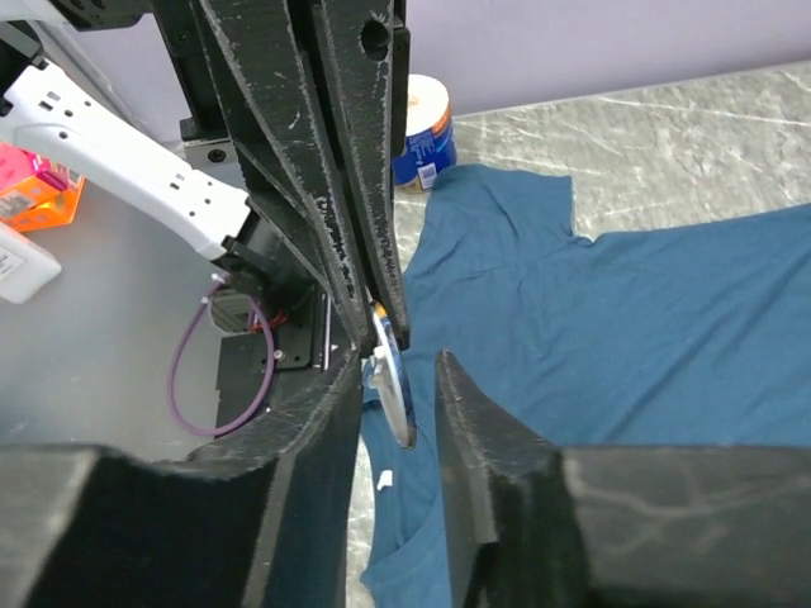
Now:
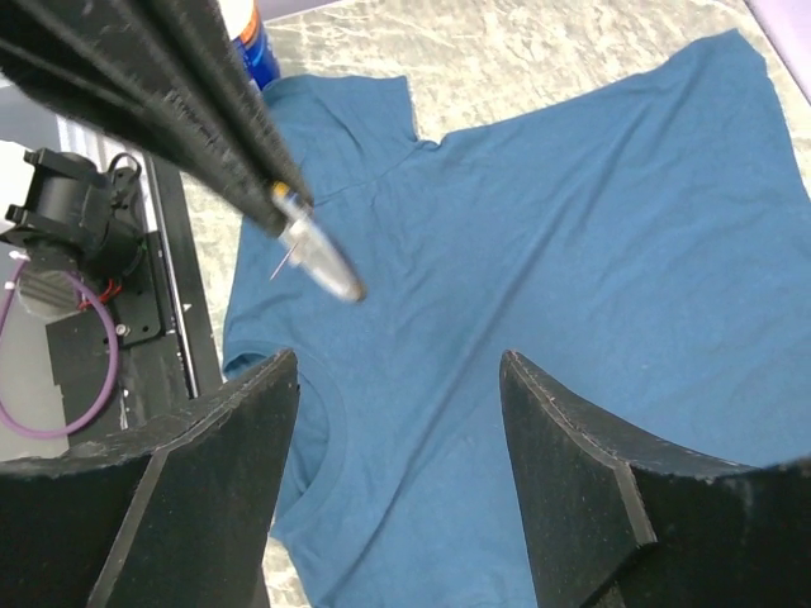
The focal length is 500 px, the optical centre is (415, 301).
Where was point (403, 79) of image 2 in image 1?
[568, 179]
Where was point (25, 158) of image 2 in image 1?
[246, 202]
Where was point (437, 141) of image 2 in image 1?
[592, 239]
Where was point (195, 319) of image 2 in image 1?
[338, 360]
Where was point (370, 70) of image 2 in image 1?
[538, 167]
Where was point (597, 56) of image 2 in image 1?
[775, 179]
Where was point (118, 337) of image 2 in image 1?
[274, 360]
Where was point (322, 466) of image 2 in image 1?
[423, 526]
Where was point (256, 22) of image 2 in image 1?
[447, 117]
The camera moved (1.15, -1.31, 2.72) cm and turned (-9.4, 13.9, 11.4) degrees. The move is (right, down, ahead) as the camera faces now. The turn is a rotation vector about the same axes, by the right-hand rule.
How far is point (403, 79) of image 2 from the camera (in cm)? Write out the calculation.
Same point in image 1: (568, 179)
Lens distortion: small
Without the rotation = (568, 179) rotated by (9.4, -13.9, -11.4) degrees = (412, 77)
Parallax in x = 412 - 403 = 9 px, too small to triangulate
Depth ~ 57.6 cm
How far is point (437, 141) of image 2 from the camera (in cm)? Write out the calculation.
Same point in image 1: (592, 239)
Lens distortion: small
Without the rotation = (592, 239) rotated by (9.4, -13.9, -11.4) degrees = (445, 137)
Parallax in x = 445 - 437 = 8 px, too small to triangulate
Depth ~ 55.7 cm
